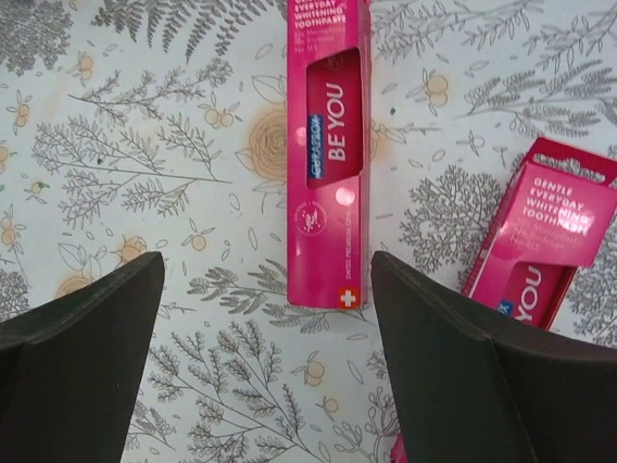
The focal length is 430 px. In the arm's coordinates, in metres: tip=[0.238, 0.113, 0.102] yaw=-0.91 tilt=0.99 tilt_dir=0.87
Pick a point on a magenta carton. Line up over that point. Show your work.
Magenta carton: at (337, 138)
Where the gripper would land: (302, 256)
Offset right in the picture: about 0.017 m
Offset up in the picture: about 0.055 m
Picture right, in the arm's axes = (cos(yaw), sin(yaw)) = (cos(-0.91), sin(-0.91)) = (0.614, -0.790)
Picture up, in the arm's axes = (-sin(yaw), cos(yaw)) = (0.790, 0.614)
Move = offset right * picture right + offset up * picture up = 0.017 * (0.614, -0.790) + 0.055 * (0.790, 0.614) = (0.054, 0.020) m
Goal = tip + move = (0.238, 0.113) + (0.054, 0.020) = (0.292, 0.133) m
Length of the move = sqrt(0.054^2 + 0.020^2) = 0.058 m
Lined up to begin with (within 0.02 m)? 0.058 >= 0.02, so no
